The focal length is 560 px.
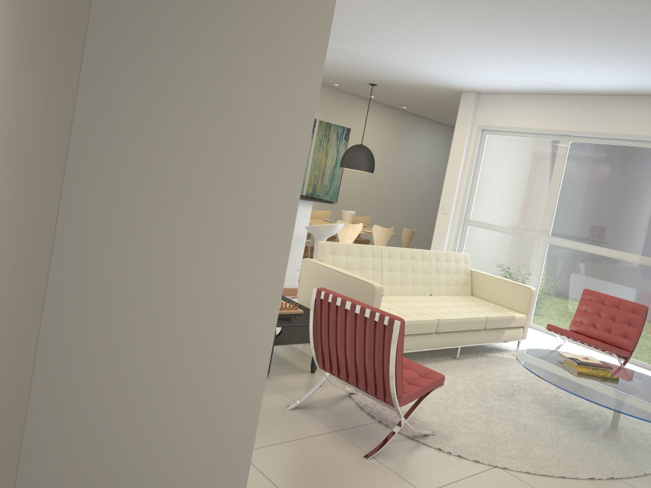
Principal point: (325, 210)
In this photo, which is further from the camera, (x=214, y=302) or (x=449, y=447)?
(x=449, y=447)

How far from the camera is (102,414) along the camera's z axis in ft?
5.61

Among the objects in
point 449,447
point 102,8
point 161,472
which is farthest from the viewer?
point 449,447

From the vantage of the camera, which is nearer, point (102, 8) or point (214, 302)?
point (102, 8)

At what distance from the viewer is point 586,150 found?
7.35 meters

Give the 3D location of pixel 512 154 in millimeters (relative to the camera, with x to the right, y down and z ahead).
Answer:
(2705, -813, 8158)

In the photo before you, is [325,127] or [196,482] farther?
[325,127]

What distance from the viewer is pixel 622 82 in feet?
21.1

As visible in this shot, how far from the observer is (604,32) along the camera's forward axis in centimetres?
488

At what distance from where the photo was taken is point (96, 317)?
1.65m

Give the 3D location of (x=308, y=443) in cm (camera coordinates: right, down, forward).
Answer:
(-10, 134, 323)

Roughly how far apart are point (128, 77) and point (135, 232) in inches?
17.7

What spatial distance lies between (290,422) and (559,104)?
602cm

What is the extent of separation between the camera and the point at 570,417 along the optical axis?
4.43m

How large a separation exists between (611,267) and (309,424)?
5.09 meters

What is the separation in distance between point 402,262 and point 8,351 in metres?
4.50

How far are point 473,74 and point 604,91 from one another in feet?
5.32

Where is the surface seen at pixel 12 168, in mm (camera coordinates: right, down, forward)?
(-1097, -148, 1972)

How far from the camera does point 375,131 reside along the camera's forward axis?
1168 cm

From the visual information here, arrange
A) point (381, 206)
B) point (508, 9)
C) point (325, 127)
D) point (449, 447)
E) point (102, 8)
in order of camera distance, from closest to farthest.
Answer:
1. point (102, 8)
2. point (449, 447)
3. point (508, 9)
4. point (325, 127)
5. point (381, 206)

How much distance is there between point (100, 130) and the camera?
156 centimetres

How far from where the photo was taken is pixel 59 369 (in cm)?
160

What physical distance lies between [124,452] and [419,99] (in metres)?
9.23
